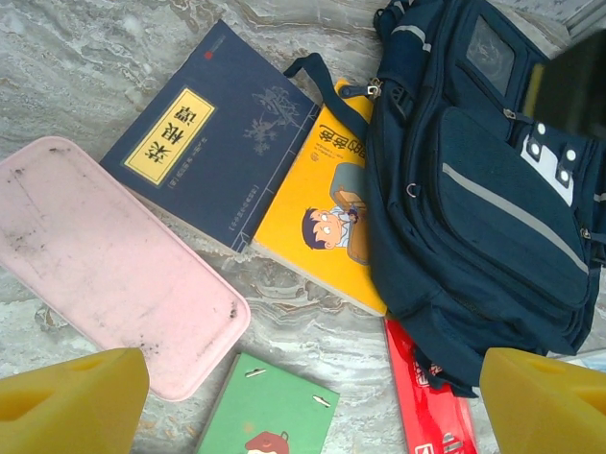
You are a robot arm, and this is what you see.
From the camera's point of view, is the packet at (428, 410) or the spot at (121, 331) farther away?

The packet at (428, 410).

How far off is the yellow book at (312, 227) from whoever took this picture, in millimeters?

Roughly 346 mm.

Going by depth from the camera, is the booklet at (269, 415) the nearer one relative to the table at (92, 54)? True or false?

True.

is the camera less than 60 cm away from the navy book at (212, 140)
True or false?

True.

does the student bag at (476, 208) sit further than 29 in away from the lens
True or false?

False.

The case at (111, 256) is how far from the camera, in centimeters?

Roughly 26 cm.

